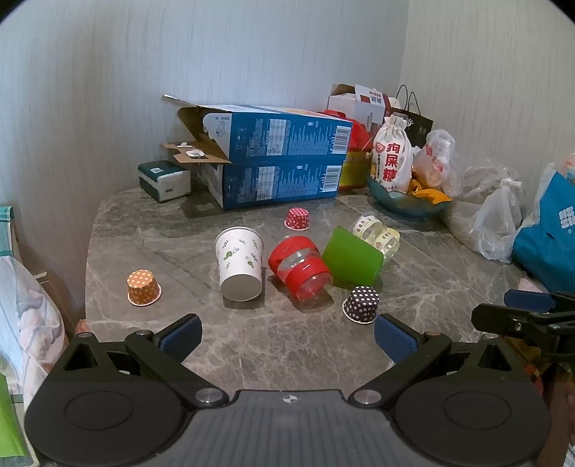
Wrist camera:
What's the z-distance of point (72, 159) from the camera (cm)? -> 47.6 centimetres
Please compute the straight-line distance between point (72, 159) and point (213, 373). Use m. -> 0.623 metres
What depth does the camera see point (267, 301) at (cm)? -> 34.3 centimetres
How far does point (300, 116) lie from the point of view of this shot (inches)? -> 19.7 inches
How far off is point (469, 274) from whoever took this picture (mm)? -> 451 millimetres
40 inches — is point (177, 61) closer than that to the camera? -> yes
